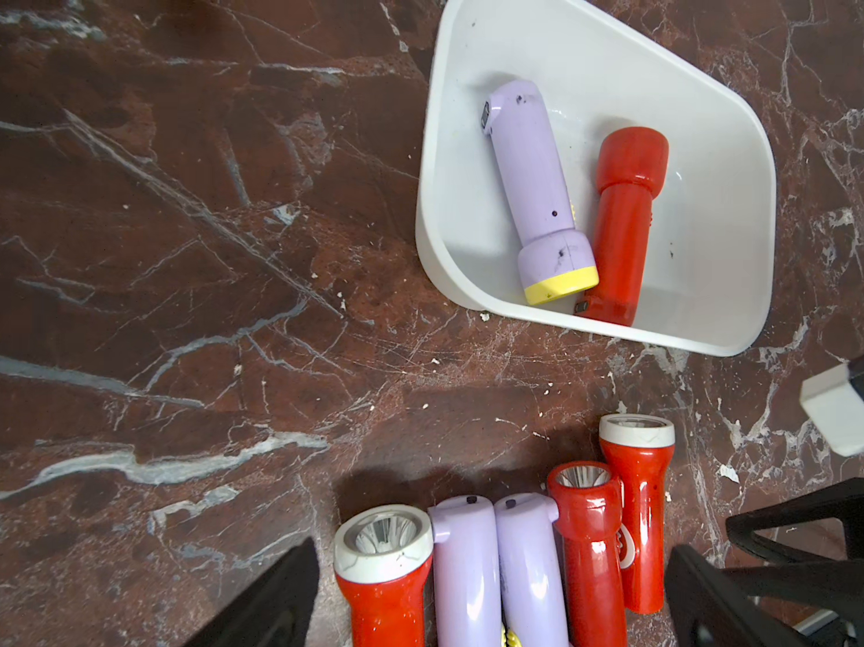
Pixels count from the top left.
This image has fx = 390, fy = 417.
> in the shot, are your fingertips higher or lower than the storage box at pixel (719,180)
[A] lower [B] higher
A
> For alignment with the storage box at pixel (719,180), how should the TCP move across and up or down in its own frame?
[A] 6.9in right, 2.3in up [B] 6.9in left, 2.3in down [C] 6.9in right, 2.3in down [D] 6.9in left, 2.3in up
A
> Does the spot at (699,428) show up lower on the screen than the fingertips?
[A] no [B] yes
A
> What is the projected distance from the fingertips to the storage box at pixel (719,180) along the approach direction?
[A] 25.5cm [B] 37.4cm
A
